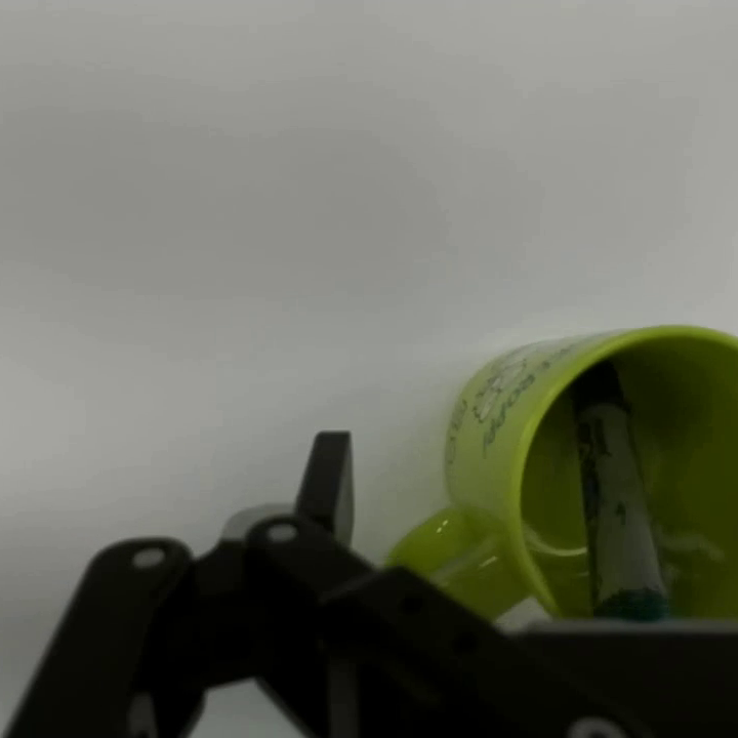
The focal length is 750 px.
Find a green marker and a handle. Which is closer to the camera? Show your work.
Green marker: pixel (629, 592), depth ≈ 17.4 cm
Handle: pixel (460, 572), depth ≈ 19.8 cm
Comparison: 17.4 < 19.8
Closer to the camera: green marker
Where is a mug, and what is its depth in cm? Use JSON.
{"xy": [715, 398], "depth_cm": 22.0}
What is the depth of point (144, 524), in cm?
26.0
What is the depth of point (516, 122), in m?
0.277
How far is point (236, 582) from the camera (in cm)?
11.2
